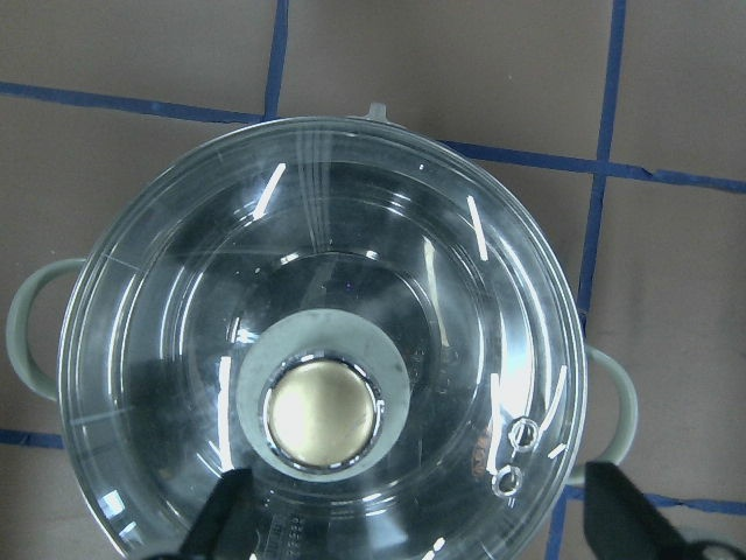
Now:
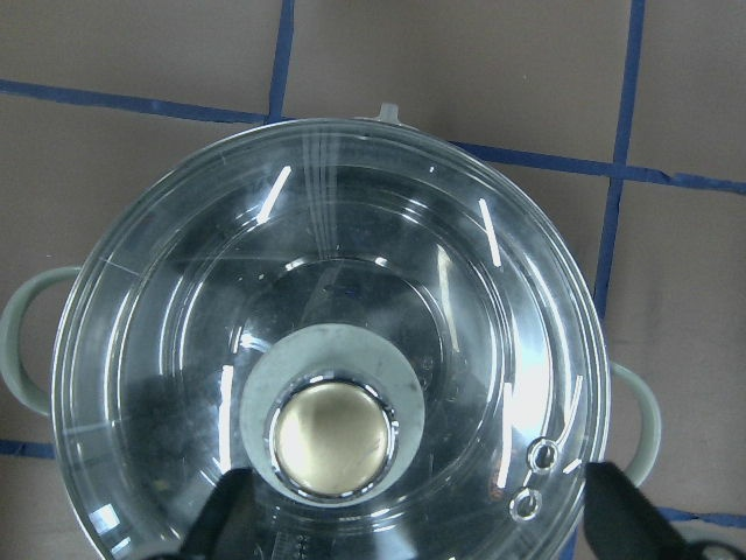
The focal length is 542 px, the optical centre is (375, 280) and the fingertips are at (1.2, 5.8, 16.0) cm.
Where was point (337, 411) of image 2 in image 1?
[327, 388]
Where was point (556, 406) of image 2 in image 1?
[537, 389]
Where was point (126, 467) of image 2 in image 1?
[129, 448]
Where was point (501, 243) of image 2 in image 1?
[485, 235]
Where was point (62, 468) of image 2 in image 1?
[69, 452]
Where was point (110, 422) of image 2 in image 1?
[113, 403]
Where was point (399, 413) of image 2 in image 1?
[385, 392]
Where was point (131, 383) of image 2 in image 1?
[133, 367]
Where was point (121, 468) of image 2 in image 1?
[125, 450]
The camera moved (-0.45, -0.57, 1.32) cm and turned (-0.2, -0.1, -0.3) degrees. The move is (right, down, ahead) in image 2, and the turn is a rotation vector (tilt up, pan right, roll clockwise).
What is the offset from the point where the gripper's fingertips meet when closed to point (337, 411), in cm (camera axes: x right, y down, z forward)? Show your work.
Same point in image 1: (327, 388)
Lens distortion: small
Without the rotation = (327, 388) rotated by (0.2, 0.1, 0.3) degrees = (327, 386)
Disparity in y = 386 − 411 = -25 px
Pixels from centre = 386 − 280 = 106 px
Depth = (focal length × move down − pixels from centre × move ahead) ÷ disparity = (542 × (-0.57) − 106 × 1.32) ÷ (-25) = (-308.94 − 139.92) ÷ (-25) = -448.86 ÷ (-25) = 18.0 cm
Right of the camera = (x − centre x) × depth ÷ focal length = (337 − 375) × 18.0 ÷ 542 = -1.3 cm
Down from the camera = (y − centre y) × depth ÷ focal length = (411 − 280) × 18.0 ÷ 542 = 4.4 cm
Offset = (right, down, depth) − fingertips = (-1.3, 4.4, 18.0) − (1.2, 5.8, 16.0) = (-2.5, -1.4, 2.0) cm
Between the fingers? no
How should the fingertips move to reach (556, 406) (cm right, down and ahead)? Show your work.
Same point in image 1: (537, 389)
Lens distortion: small
Without the rotation = (537, 389) rotated by (0.2, 0.1, 0.3) degrees = (537, 388)
Disparity in x = 537 − 556 = -19 px
Pixels from centre = 537 − 375 = 162 px
Depth = (focal length × move right − pixels from centre × move ahead) ÷ disparity = (542 × (-0.45) − 162 × 1.32) ÷ (-19) = (-243.9 − 213.84) ÷ (-19) = -457.74 ÷ (-19) = 24.1 cm
Right of the camera = (x − centre x) × depth ÷ focal length = (556 − 375) × 24.1 ÷ 542 = 8.0 cm
Down from the camera = (y − centre y) × depth ÷ focal length = (406 − 280) × 24.1 ÷ 542 = 5.6 cm
Offset = (right, down, depth) − fingertips = (8.0, 5.6, 24.1) − (1.2, 5.8, 16.0) = (6.8, -0.2, 8.1) cm
Between the fingers? no
